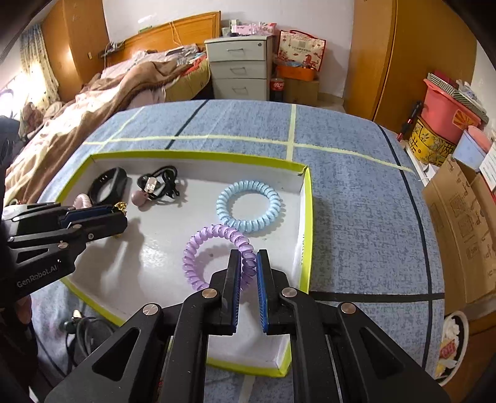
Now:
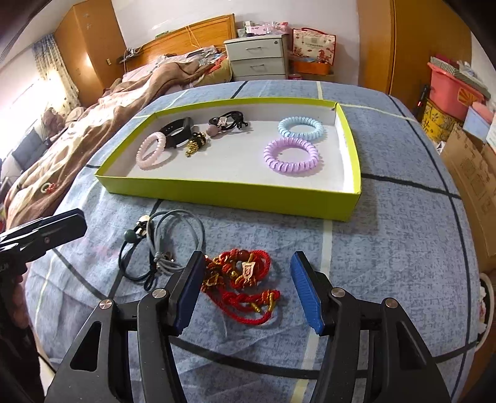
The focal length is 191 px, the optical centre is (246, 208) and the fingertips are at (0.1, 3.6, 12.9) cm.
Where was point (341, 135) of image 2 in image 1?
[301, 224]
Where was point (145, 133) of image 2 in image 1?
[83, 178]
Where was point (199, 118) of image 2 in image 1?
[133, 168]
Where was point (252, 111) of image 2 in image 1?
[191, 168]
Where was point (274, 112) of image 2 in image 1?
[220, 172]
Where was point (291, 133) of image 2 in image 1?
[231, 219]
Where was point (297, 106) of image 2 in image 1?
[250, 166]
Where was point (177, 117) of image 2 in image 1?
[112, 164]
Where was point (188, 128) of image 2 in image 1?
[115, 191]
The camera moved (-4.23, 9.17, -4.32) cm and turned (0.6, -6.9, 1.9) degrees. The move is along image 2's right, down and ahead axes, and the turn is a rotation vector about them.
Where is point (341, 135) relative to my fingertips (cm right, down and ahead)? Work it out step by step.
Match in image 1: (301, 224)
Lens distortion: too large to triangulate
Estimated depth: about 17.6 cm
Right of the camera: about 10.1 cm
Down from the camera: about -7.8 cm
Offset = (right, down, depth) - fingertips = (10.1, -7.8, 17.6) - (0.1, 3.6, 12.9) = (10.0, -11.4, 4.7) cm
Would the fingertips close on that exact spot? no
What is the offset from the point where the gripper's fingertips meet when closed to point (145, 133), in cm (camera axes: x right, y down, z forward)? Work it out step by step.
Match in image 1: (83, 178)
Lens distortion: too large to triangulate
Estimated depth: about 25.1 cm
Right of the camera: about -15.8 cm
Down from the camera: about -11.7 cm
Offset = (right, down, depth) - fingertips = (-15.8, -11.7, 25.1) - (0.1, 3.6, 12.9) = (-15.9, -15.3, 12.2) cm
Would the fingertips close on that exact spot? no
